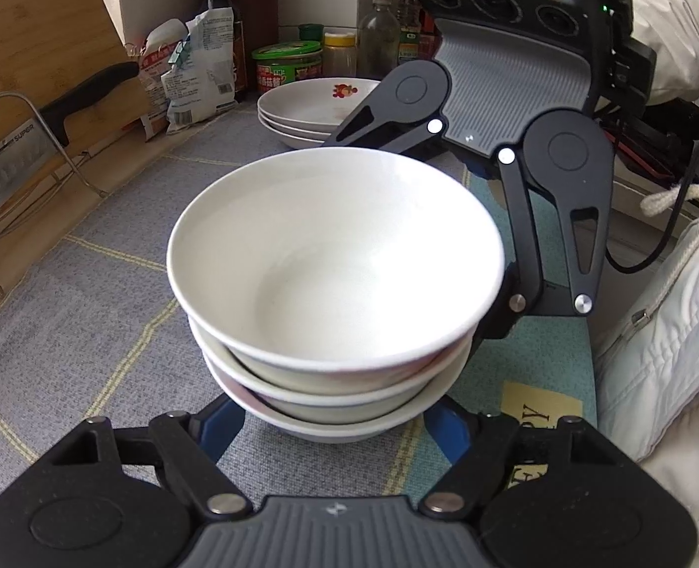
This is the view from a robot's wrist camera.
* **viewer distance to pixel (566, 445) (meters):** 0.08
* **viewer distance to pixel (332, 43) (meters):** 0.48
* **viewer distance to pixel (108, 193) (meters):** 0.31
* **viewer distance to pixel (350, 261) (meters):** 0.16
* **viewer distance to pixel (446, 252) (meters):** 0.13
* **viewer distance to pixel (552, 303) (meters):** 0.13
